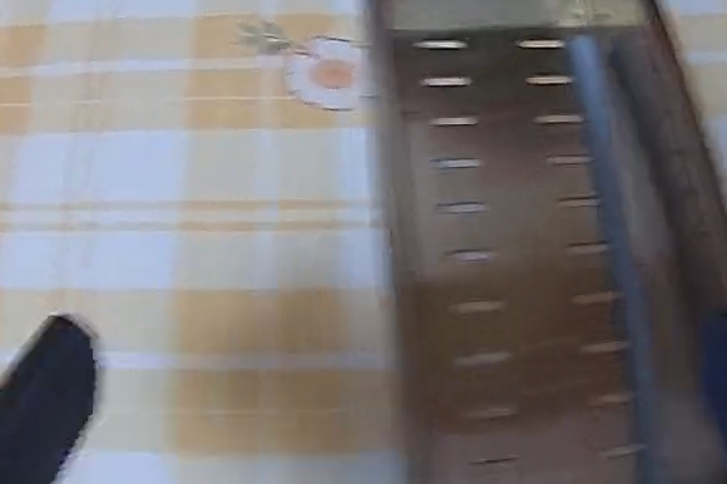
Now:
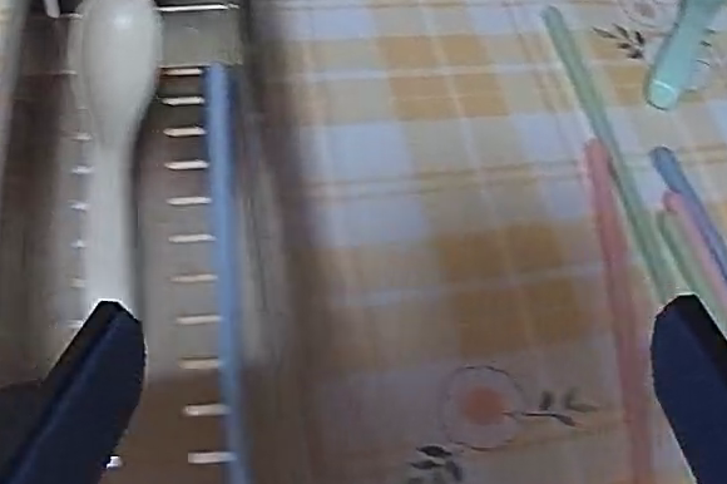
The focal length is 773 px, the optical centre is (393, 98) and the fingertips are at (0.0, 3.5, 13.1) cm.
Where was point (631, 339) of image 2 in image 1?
out of view
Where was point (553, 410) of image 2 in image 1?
out of view
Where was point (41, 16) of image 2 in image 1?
out of view
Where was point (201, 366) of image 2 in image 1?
[614, 400]
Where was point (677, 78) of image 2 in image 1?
out of view
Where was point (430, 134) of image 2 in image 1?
out of view
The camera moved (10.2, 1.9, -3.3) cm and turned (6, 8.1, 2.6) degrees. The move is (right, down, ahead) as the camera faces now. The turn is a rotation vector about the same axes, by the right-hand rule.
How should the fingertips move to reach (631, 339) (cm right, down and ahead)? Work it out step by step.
Match in image 1: out of view, so can't triangulate
Depth: about 26.5 cm
Right of the camera: about 8.7 cm
Down from the camera: about 8.9 cm
Offset = (right, down, depth) - fingertips = (8.7, 8.9, 26.5) - (0.0, 3.5, 13.1) = (8.7, 5.4, 13.4) cm
Is that point where the fingertips would close? no
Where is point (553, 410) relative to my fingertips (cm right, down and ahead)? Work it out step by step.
Match in image 1: out of view, so can't triangulate
Depth: about 24.3 cm
Right of the camera: about 5.4 cm
Down from the camera: about 10.6 cm
Offset = (right, down, depth) - fingertips = (5.4, 10.6, 24.3) - (0.0, 3.5, 13.1) = (5.4, 7.1, 11.2) cm
Is that point where the fingertips would close? no
